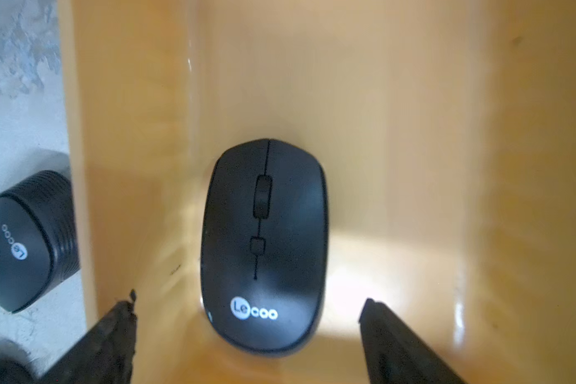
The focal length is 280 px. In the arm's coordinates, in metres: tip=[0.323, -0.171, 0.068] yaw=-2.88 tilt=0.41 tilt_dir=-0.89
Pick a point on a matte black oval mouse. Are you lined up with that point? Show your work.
Matte black oval mouse: pixel (262, 245)
Where the gripper would land: (265, 280)
Gap right in the picture ≈ -0.001 m
Gap up in the picture ≈ 0.014 m
Picture right, in the arm's axes = (cos(yaw), sin(yaw)) = (cos(-2.88), sin(-2.88)) = (-0.966, -0.259)
Picture up, in the arm's axes = (-sin(yaw), cos(yaw)) = (0.259, -0.966)
Move = gap right · picture right + gap up · picture up = -0.001 · (-0.966, -0.259) + 0.014 · (0.259, -0.966) = (0.005, -0.013) m
Goal = tip + move = (0.323, -0.171) + (0.005, -0.013) = (0.328, -0.184) m
Distance to move = √(0.005² + (-0.013)²) = 0.014 m
Lined up (within 0.02 m)? 0.014 < 0.02, so yes
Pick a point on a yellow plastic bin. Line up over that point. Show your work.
Yellow plastic bin: pixel (429, 89)
Where the gripper would land: (265, 280)
Gap right in the picture ≈ 0.069 m
Gap up in the picture ≈ 0.075 m
Picture right, in the arm's axes = (cos(yaw), sin(yaw)) = (cos(-2.88), sin(-2.88)) = (-0.966, -0.259)
Picture up, in the arm's axes = (-sin(yaw), cos(yaw)) = (0.259, -0.966)
Move = gap right · picture right + gap up · picture up = 0.069 · (-0.966, -0.259) + 0.075 · (0.259, -0.966) = (-0.047, -0.090) m
Goal = tip + move = (0.323, -0.171) + (-0.047, -0.090) = (0.276, -0.261) m
Distance to move = √((-0.047)² + (-0.090)²) = 0.102 m
Lined up before the move (within 0.02 m)? 0.102 ≥ 0.02, so no
